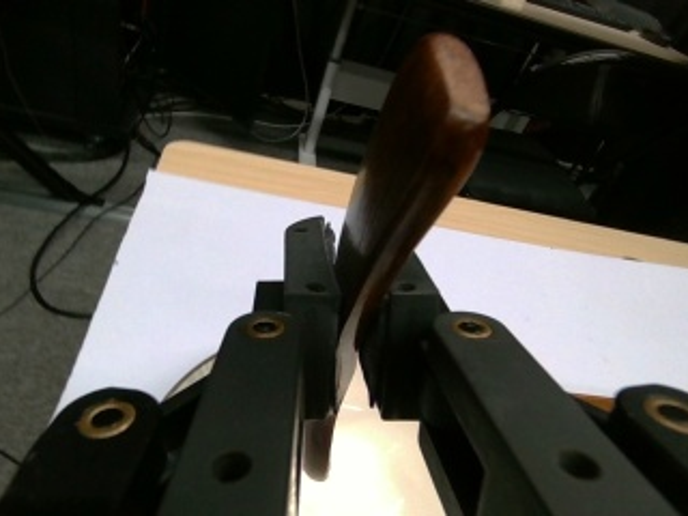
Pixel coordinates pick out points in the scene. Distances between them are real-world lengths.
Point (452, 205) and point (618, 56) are 58.8 cm apart.
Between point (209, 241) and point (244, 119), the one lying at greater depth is point (244, 119).
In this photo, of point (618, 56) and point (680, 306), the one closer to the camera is point (680, 306).
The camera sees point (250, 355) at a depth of 6.7 cm.
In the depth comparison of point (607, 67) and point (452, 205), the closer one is point (452, 205).
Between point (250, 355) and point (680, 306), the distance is 54.2 cm.
